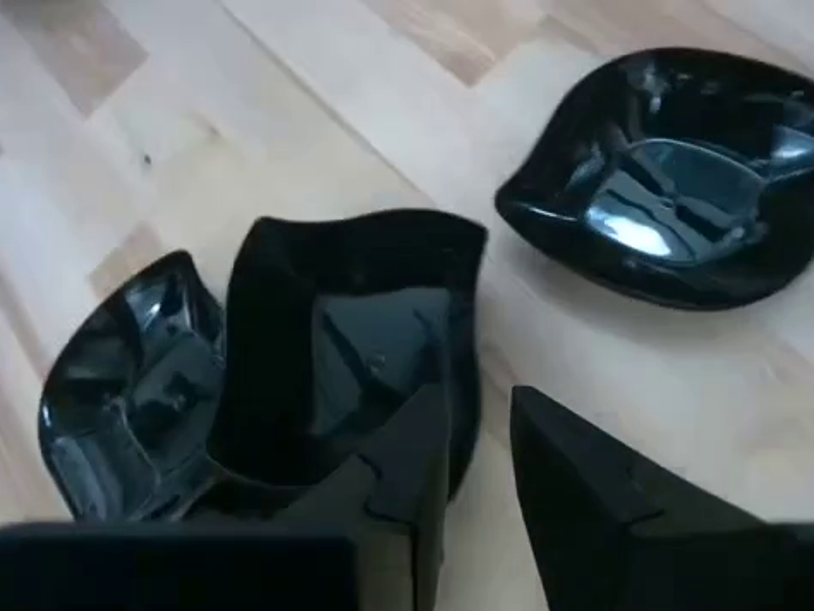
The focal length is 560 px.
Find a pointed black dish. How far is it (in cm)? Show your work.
Location: (679, 189)
Opposite edges: (573, 88), (812, 256)
Size in pixels = √((812 − 573)² + (256 − 88)²) = 292 px
True size ≈ 8.7 cm
Distance from the camera = focal length × true size / size in pixels = 560 × 8.7 / 292 = 16.7 cm
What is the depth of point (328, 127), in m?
0.24
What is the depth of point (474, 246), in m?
0.18
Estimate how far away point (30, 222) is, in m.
0.28
